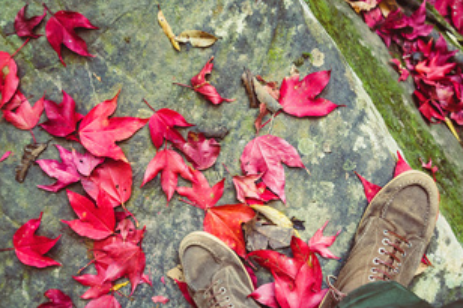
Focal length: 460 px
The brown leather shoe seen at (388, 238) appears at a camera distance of 67.8 cm.
